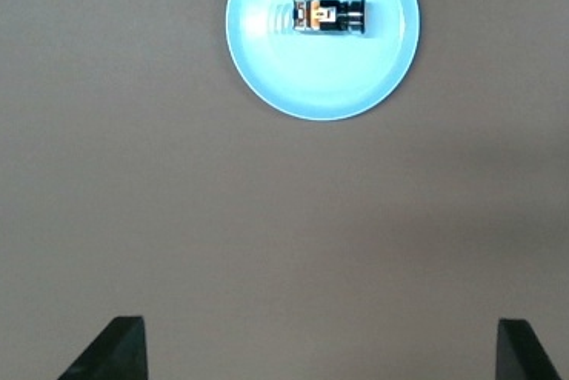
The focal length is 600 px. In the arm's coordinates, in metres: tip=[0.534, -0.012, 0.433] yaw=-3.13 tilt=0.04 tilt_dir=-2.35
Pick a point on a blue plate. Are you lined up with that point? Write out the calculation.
Blue plate: pixel (314, 77)
Going straight down, the gripper lands at: (335, 163)
Error right in the image: about -0.018 m
Error up in the image: about 0.086 m
Image right, in the arm's axes = (cos(yaw), sin(yaw)) = (cos(-3.13), sin(-3.13)) = (-1.000, -0.012)
Image up, in the arm's axes = (-sin(yaw), cos(yaw)) = (0.012, -1.000)
Move = error right * image right + error up * image up = -0.018 * (-1.000, -0.012) + 0.086 * (0.012, -1.000) = (0.019, -0.086) m
Target = tip + move = (0.534, -0.012) + (0.019, -0.086) = (0.553, -0.098) m
Distance to move = sqrt(0.019^2 + (-0.086)^2) = 0.088 m
Lined up (within 0.02 m)? 0.088 >= 0.02, so no
